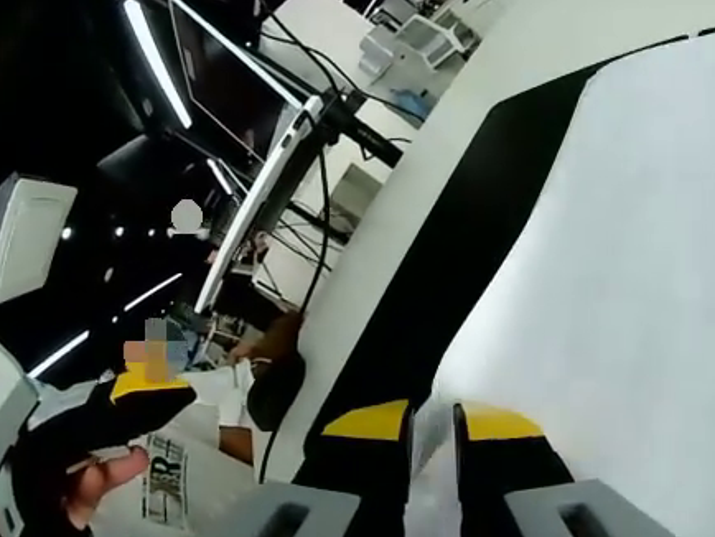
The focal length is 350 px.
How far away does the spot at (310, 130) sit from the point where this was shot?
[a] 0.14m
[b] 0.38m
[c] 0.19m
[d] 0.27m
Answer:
[b]
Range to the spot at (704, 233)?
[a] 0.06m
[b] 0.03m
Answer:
[a]
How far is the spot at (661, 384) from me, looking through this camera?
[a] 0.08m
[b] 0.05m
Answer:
[b]
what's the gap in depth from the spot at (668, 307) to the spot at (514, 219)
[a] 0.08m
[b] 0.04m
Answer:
[a]
